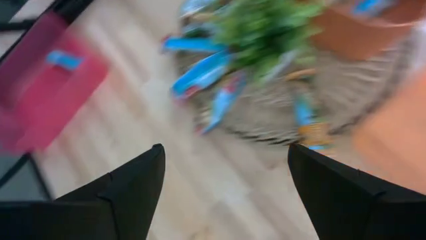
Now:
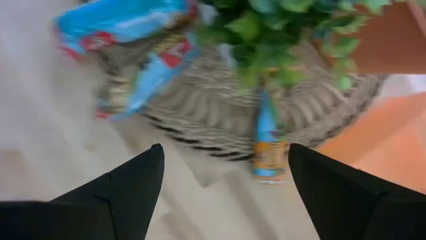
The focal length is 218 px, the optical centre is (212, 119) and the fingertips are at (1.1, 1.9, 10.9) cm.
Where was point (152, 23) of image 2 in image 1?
[216, 73]
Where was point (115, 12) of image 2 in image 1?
[197, 74]
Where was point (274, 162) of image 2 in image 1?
[316, 139]
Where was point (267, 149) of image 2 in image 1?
[308, 130]
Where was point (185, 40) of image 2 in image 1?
[235, 76]
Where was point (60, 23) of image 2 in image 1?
[173, 88]
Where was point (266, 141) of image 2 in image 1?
[306, 124]
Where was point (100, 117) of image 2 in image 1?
[195, 131]
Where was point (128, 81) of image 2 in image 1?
[209, 108]
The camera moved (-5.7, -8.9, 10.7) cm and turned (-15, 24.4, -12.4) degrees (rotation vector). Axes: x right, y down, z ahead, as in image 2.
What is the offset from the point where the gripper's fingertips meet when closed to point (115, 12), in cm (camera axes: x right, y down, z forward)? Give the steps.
Match in image 1: (197, 74)
Lens distortion: small, but there's too little parallax to triangulate reliably
Depth by eye ≈ 18.8 cm
Right of the camera = (x - centre x) × depth / focal length = (115 - 212) × 18.8 / 218 = -8.4 cm
Down from the camera = (y - centre y) × depth / focal length = (12 - 119) × 18.8 / 218 = -9.2 cm
Offset = (right, down, depth) - fingertips = (-8.4, -9.2, 18.8) - (1.1, 1.9, 10.9) = (-9.5, -11.1, 7.9) cm
Would the fingertips close on that exact spot? no
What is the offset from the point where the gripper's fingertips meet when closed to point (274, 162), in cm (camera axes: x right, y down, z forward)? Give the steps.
Match in image 1: (316, 139)
Lens distortion: small
With the camera's turn undone = (316, 139) rotated by (15, -24.4, 12.4) degrees = (216, 92)
Disparity in y = 92 - 162 = -70 px
Pixels from centre = 92 - 119 = -27 px
Depth = (focal length × move down - pixels from centre × move ahead) / disparity = (218 × (-8.9) - (-27) × 10.7) / (-70) = (-1940.2 - (-288.9)) / (-70) = -1651.3 / (-70) = 23.6 cm
Right of the camera = (x - centre x) × depth / focal length = (274 - 212) × 23.6 / 218 = 6.7 cm
Down from the camera = (y - centre y) × depth / focal length = (162 - 119) × 23.6 / 218 = 4.7 cm
Offset = (right, down, depth) - fingertips = (6.7, 4.7, 23.6) - (1.1, 1.9, 10.9) = (5.6, 2.8, 12.7) cm
Would the fingertips close on that exact spot? no
